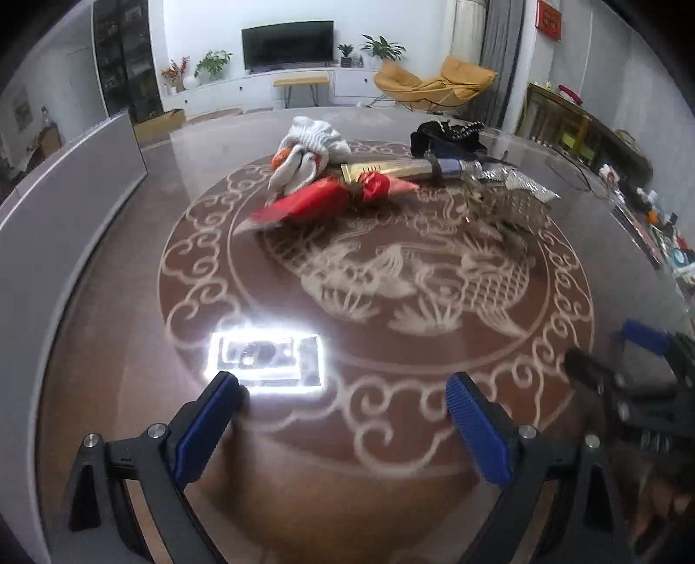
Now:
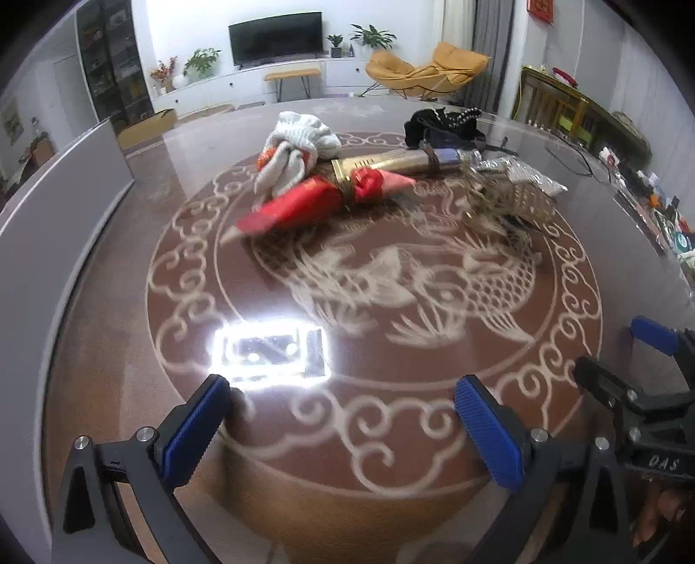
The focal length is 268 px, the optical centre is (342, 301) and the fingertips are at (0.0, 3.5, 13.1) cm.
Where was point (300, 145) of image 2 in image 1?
[313, 148]
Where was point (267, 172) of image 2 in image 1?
[281, 172]
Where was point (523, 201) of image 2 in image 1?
[519, 210]
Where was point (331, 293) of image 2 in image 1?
[338, 283]
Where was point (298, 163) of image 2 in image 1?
[310, 165]
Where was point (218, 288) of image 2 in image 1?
[230, 274]
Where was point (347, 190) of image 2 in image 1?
[356, 191]
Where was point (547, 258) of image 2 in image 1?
[541, 262]
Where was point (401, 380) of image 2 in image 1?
[401, 364]
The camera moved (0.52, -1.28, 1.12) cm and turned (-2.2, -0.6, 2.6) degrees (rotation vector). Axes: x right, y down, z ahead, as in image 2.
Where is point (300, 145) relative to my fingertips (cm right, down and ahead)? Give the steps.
In image 1: (313, 148)
Lens distortion: too large to triangulate
Depth ~ 20.0 cm
Right of the camera ~ -3.6 cm
Down from the camera ~ -13.4 cm
From the fingertips = (right, down, depth) - fingertips = (-3.6, -13.4, 20.0) - (0.0, 3.5, 13.1) = (-3.6, -16.9, 6.9) cm
Would the fingertips close on that exact spot? no
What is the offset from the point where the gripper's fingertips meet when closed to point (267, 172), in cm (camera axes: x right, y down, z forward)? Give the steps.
In image 1: (281, 172)
Lens distortion: too large to triangulate
Depth ~ 19.4 cm
Right of the camera ~ -6.1 cm
Down from the camera ~ -10.5 cm
From the fingertips = (right, down, depth) - fingertips = (-6.1, -10.5, 19.4) - (0.0, 3.5, 13.1) = (-6.1, -14.0, 6.3) cm
Would the fingertips close on that exact spot? no
